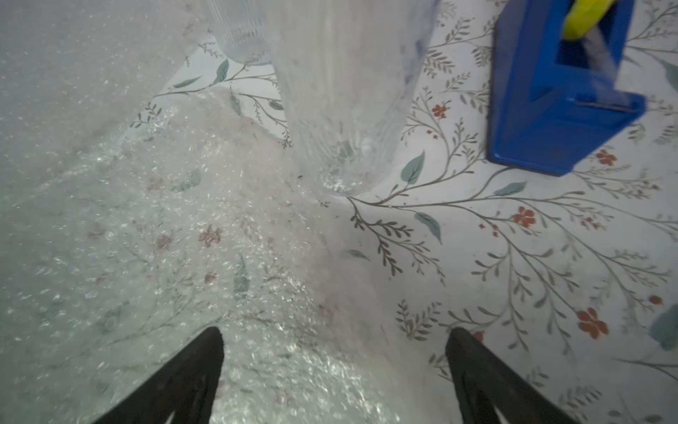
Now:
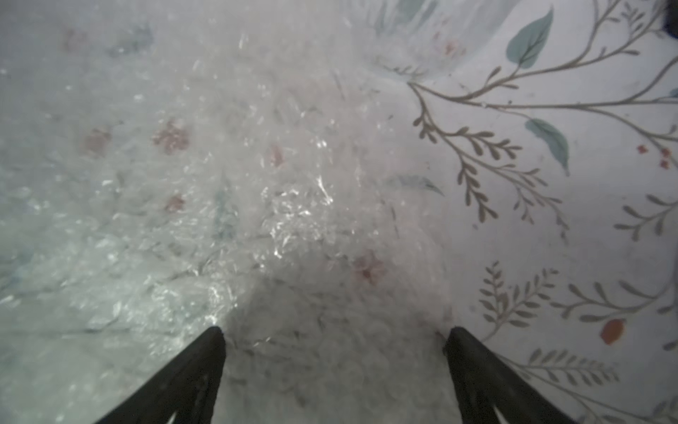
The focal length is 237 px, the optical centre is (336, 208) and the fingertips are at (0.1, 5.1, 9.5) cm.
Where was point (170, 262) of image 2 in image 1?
[208, 313]
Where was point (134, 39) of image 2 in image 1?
[187, 182]
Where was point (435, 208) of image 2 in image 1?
[366, 269]
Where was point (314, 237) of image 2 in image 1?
[294, 291]
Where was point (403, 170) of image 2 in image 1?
[346, 247]
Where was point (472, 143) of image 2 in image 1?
[385, 229]
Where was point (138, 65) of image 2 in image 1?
[189, 196]
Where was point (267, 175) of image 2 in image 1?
[266, 255]
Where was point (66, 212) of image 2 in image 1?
[144, 286]
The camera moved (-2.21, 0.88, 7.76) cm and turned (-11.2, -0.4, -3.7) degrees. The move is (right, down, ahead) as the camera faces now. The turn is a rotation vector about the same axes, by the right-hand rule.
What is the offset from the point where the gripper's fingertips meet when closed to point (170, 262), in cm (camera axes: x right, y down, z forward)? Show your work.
In image 1: (208, 313)
Lens distortion: small
With the camera's turn undone = (208, 313) rotated by (11.2, 0.4, 3.7) degrees = (213, 253)
Shift in x = 213 - 170 = 43 px
Pixels from centre = 213 - 336 = -123 px
Depth = (focal length * move right - pixels from centre * move ahead) / shift = (237 * (-2.21) - (-123) * 7.76) / 43 = (-523.77 - (-954.48)) / 43 = 430.71 / 43 = 10.0 cm
Right of the camera ≈ -7.0 cm
Down from the camera ≈ 2.1 cm
Offset = (right, down, depth) - fingertips = (-7.0, 2.1, 10.0) - (0.1, 5.1, 9.5) = (-7.1, -3.0, 0.5) cm
Between the fingers? no
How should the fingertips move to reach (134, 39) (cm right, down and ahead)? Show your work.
In image 1: (187, 182)
Lens distortion: small, but non-square pixels can throw off triangulation
Depth ≈ 11.5 cm
Right of the camera ≈ -9.8 cm
Down from the camera ≈ -7.6 cm
Offset = (right, down, depth) - fingertips = (-9.8, -7.6, 11.5) - (0.1, 5.1, 9.5) = (-9.9, -12.7, 2.0) cm
Between the fingers? no
